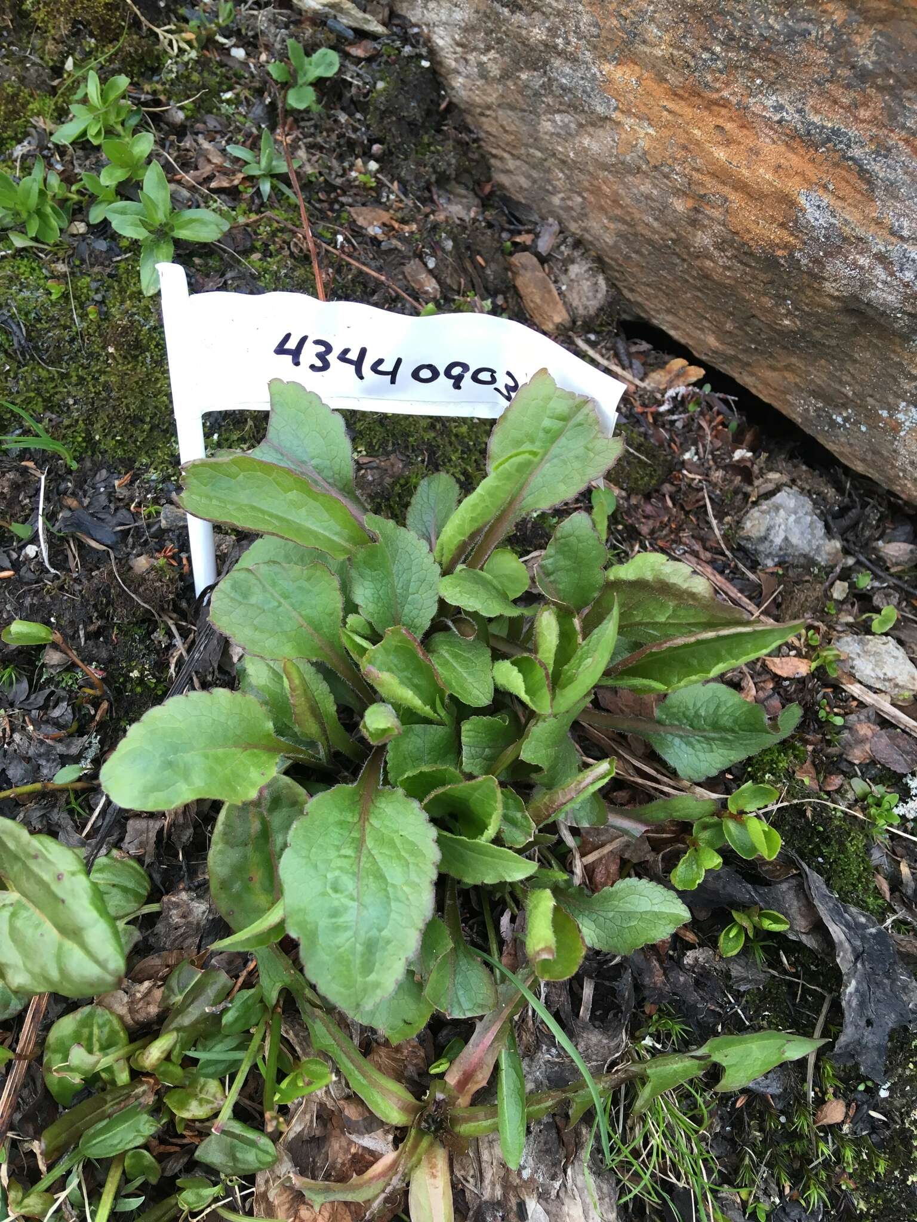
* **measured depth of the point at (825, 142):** 272 mm.
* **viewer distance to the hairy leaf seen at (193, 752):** 224 mm.
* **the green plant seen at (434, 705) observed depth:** 242 mm.
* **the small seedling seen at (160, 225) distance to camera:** 298 mm.
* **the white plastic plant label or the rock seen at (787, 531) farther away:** The rock.
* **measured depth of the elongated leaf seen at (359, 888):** 214 mm.
